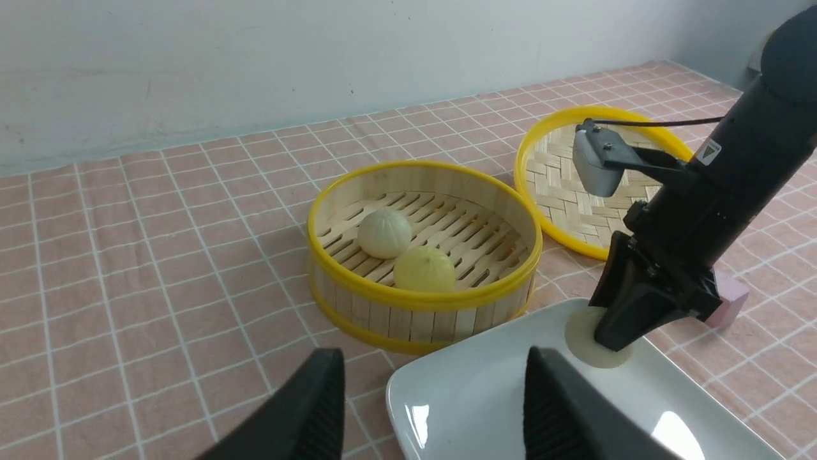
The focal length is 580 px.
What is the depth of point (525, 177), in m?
0.684
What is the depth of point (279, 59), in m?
0.764
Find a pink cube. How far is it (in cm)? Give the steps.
Pixel: (733, 291)
Edges: (723, 326), (732, 278)
Span in the image = √((732 - 723)² + (326 - 278)²) = 49 px
Real span ≈ 4.6 cm
Depth = focal length × real span / span in the image = 580 × 4.6 / 49 = 54.4 cm
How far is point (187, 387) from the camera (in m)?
0.450
